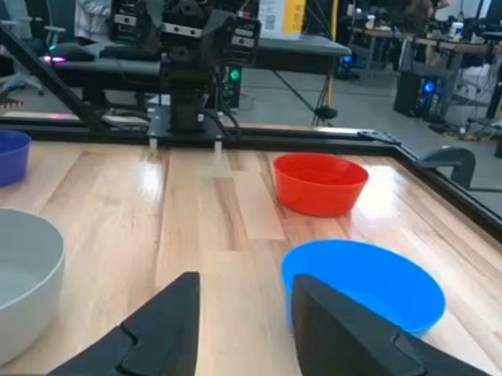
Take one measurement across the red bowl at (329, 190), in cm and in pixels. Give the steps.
Real size ≈ 10.2 cm
Opposite edges: (275, 180), (362, 189)
Size in pixels = √((362 − 275)² + (189 − 180)²) = 87 px
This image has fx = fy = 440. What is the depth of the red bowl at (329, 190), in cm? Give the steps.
Depth = focal length × real size / size in pixels = 440 × 10.2 / 87 = 51.6 cm
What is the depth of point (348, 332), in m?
0.073
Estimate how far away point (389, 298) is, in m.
0.366
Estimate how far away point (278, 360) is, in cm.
31.3
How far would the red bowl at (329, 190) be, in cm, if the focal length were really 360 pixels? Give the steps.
Depth = focal length × real size / size in pixels = 360 × 10.2 / 87 = 42.2 cm
